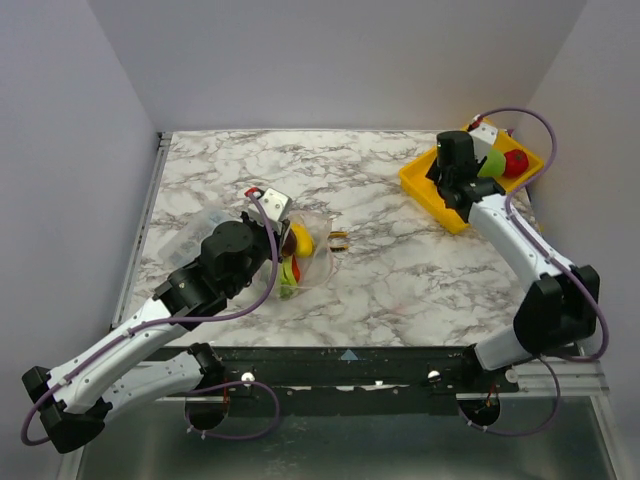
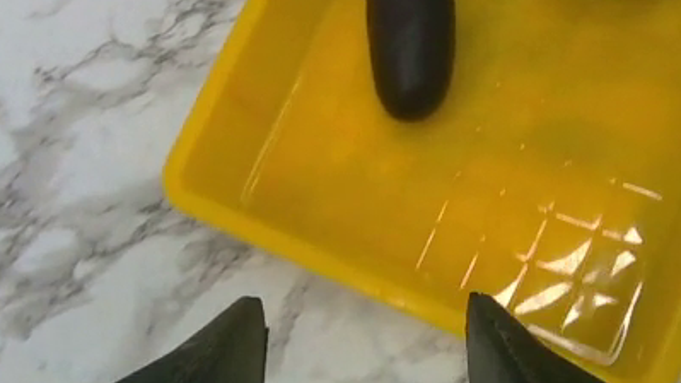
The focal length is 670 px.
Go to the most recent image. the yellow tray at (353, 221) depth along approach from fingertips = 6.0 in
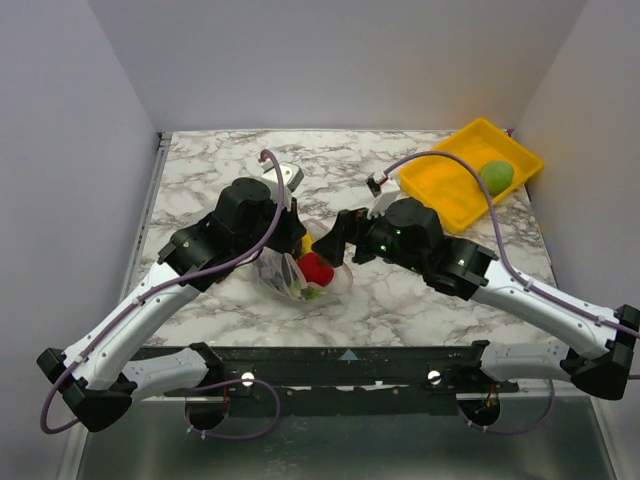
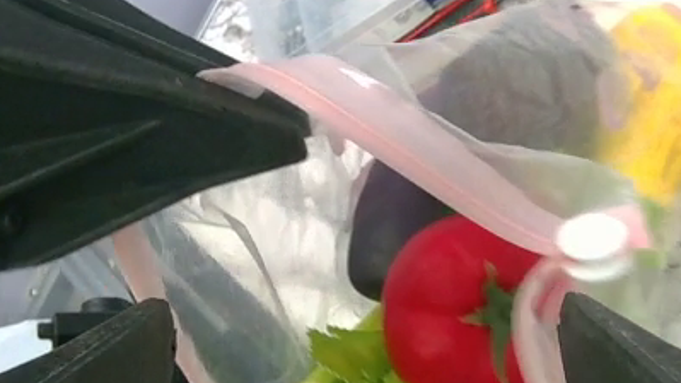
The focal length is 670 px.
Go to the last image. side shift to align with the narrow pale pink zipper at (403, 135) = right 0.4 in
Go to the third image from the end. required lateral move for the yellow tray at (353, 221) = left
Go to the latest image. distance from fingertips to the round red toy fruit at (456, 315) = 3.6 in
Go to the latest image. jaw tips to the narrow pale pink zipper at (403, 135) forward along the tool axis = 1.5 in
